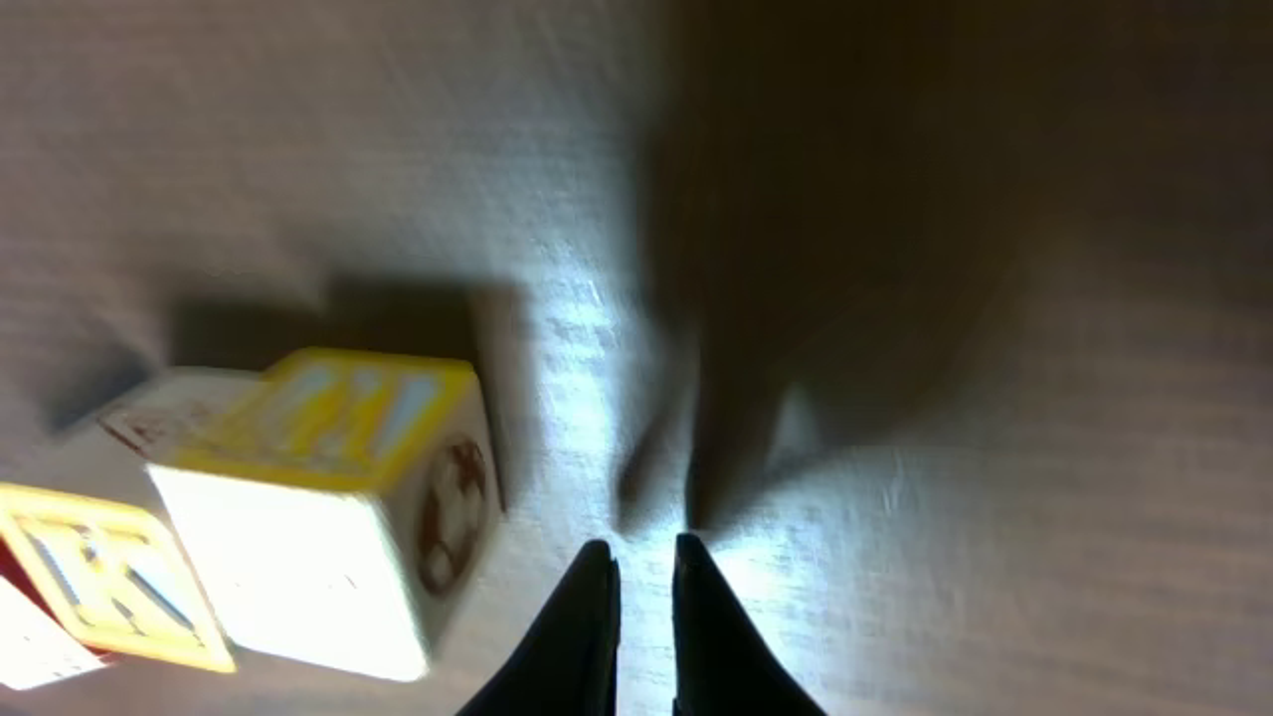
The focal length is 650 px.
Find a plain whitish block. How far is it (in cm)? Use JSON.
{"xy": [329, 490], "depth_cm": 7.1}
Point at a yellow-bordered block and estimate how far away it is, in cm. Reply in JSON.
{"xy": [94, 547], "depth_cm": 8.3}
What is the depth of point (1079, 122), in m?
0.063
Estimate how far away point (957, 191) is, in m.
0.068
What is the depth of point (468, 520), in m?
0.090
